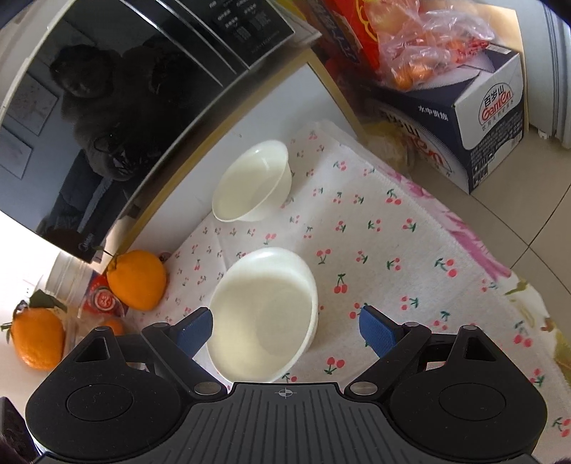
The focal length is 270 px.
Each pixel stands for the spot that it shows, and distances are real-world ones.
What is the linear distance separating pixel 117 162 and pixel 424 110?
0.481 m

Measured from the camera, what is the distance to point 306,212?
0.911 ft

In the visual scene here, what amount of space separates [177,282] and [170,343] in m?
0.323

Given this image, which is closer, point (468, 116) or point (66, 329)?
point (66, 329)

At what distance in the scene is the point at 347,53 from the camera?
444 mm

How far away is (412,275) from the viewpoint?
0.179 metres

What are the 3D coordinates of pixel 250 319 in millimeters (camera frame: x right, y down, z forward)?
(-35, 70, 247)

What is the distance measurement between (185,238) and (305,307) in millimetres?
282

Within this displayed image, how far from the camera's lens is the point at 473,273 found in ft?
0.488

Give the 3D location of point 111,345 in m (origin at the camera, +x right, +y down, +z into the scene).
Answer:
(-0.054, 0.031, 0.066)

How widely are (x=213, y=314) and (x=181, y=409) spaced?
19.1 centimetres

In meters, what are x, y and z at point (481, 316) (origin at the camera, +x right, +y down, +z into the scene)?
(0.127, 0.045, 0.135)

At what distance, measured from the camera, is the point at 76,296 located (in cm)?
33.4

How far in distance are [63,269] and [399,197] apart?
0.486 metres

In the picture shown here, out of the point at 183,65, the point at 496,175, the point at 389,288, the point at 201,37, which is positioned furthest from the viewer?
the point at 496,175

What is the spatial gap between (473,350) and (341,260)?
0.158 m

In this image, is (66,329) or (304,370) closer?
(304,370)

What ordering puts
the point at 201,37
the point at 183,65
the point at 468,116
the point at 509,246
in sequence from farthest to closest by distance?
the point at 509,246 > the point at 468,116 > the point at 183,65 > the point at 201,37

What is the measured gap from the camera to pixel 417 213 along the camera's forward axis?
0.640 feet

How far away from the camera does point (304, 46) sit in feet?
1.006

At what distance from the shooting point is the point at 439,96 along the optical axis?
0.324 meters

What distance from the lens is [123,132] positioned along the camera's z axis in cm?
25.7

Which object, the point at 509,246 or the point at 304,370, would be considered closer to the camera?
the point at 304,370
